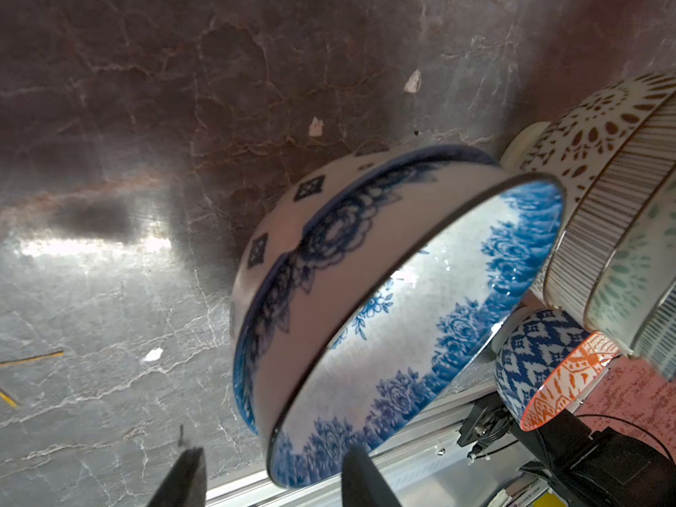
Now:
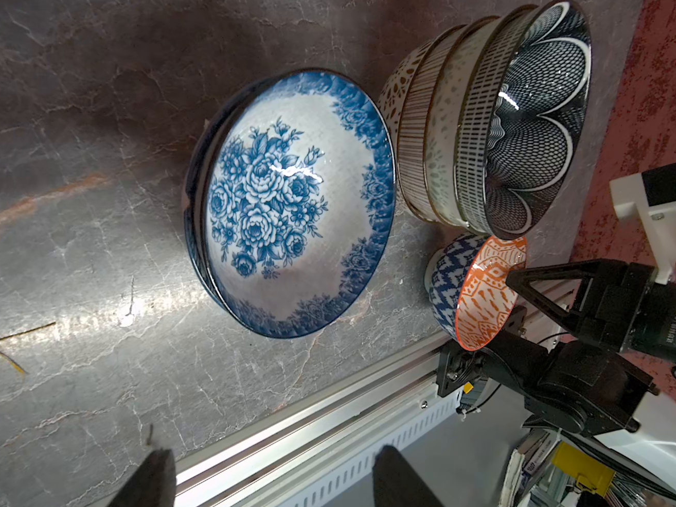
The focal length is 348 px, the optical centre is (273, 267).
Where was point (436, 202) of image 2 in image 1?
[596, 311]
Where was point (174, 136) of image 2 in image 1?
[268, 134]
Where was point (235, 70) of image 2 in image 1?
[374, 53]
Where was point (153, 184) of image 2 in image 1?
[223, 196]
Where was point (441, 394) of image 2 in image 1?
[460, 443]
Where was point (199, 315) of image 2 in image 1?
hidden
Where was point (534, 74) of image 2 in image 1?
out of view
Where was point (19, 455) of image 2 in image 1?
out of view
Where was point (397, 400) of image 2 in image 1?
[417, 444]
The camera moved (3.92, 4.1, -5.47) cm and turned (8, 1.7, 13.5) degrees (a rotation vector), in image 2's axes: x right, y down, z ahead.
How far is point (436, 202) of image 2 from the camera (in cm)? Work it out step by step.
Same point in image 1: (596, 311)
Lens distortion: small
With the camera's turn undone = (596, 311) rotated by (-8, -1.7, -13.5) degrees = (588, 284)
Disparity in x = 588 − 436 = 152 px
Pixels from centre = 588 − 273 = 315 px
Depth = (focal length × move right − pixels from centre × move ahead) ÷ disparity = (348 × 3.92 − 315 × (-5.47)) ÷ 152 = (1364.16 − (-1723.05)) ÷ 152 = 3087.21 ÷ 152 = 20.3 cm
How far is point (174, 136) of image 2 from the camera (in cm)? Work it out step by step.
Same point in image 1: (268, 134)
Lens distortion: small, but non-square pixels can throw off triangulation
Depth ≈ 18.9 cm
